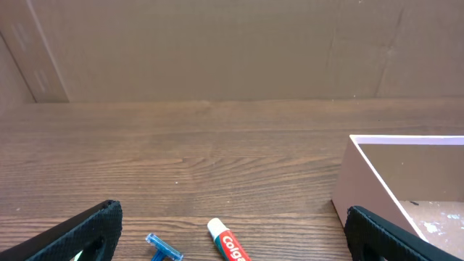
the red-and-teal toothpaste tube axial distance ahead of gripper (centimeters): 9.5
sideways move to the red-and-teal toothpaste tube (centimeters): 0.6 left
